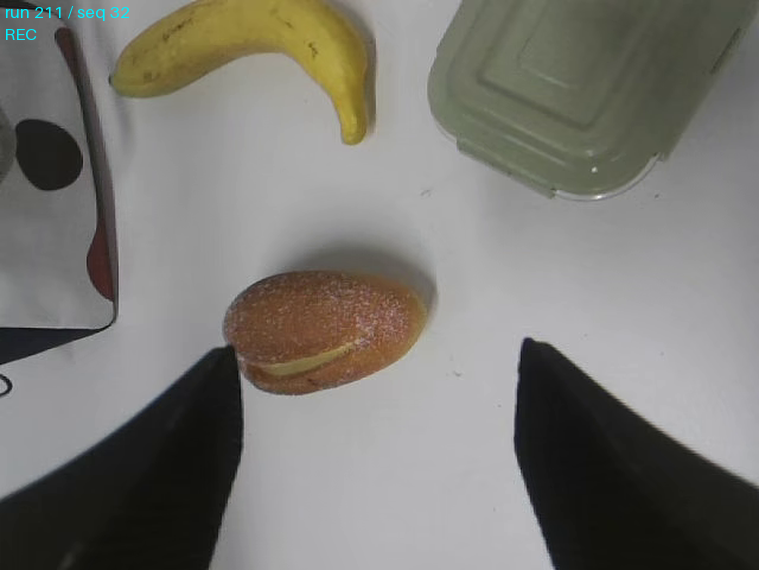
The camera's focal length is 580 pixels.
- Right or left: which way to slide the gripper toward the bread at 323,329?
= left
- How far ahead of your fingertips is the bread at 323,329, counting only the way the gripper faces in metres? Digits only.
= 0.138
